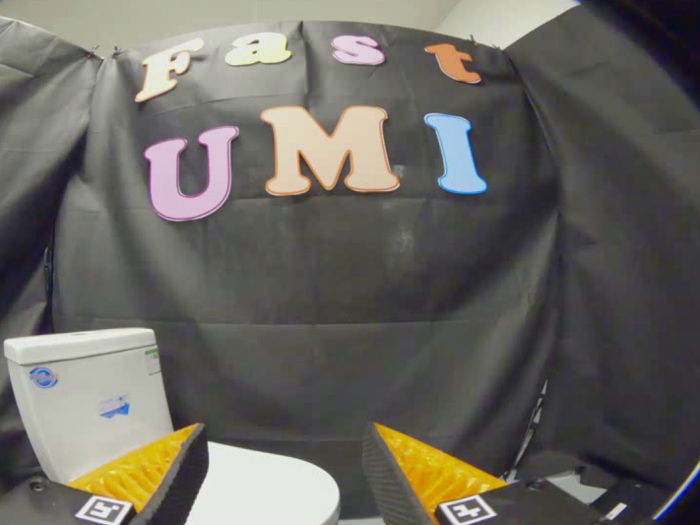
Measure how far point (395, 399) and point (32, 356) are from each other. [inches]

About 33.3 inches apart.

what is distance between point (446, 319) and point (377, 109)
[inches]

I get 26.8 inches.

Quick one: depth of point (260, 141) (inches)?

About 30.8 inches.

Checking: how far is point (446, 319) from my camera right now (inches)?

32.9 inches, roughly.

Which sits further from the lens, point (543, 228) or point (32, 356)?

Point (543, 228) is the farther one.

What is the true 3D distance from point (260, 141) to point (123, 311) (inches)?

Around 25.6 inches, point to point.

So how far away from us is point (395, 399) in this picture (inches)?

It's about 31.2 inches away.

